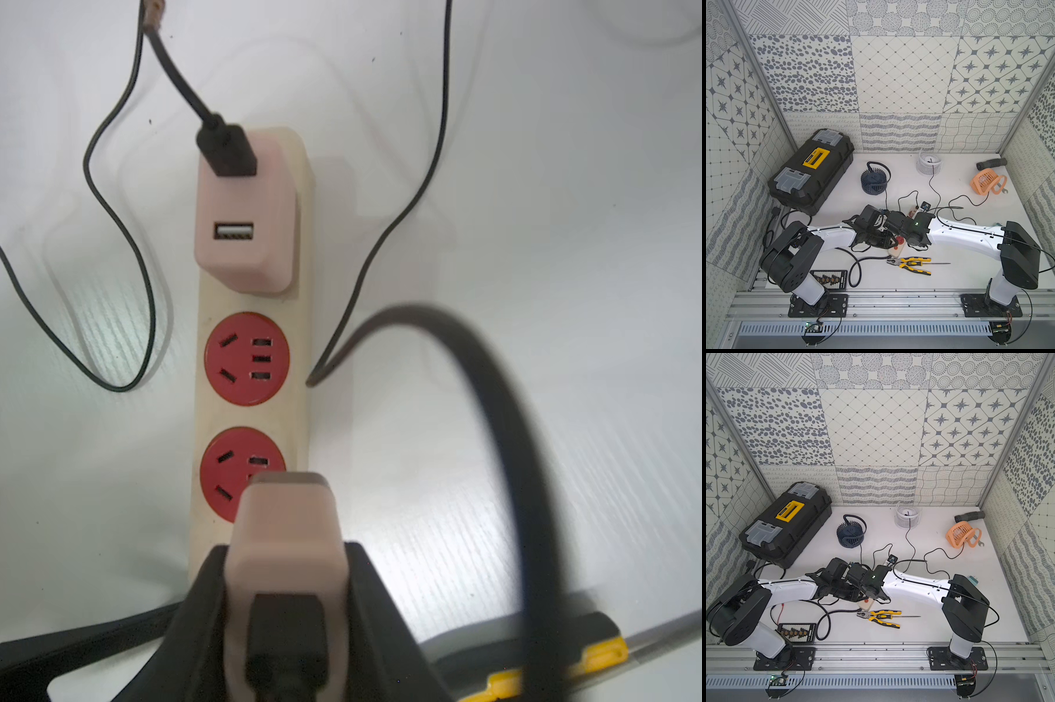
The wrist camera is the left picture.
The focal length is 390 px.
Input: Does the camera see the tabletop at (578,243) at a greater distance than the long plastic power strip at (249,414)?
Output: yes
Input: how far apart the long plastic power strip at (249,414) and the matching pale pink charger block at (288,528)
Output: 7.8cm
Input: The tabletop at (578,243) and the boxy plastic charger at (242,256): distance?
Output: 15.3cm
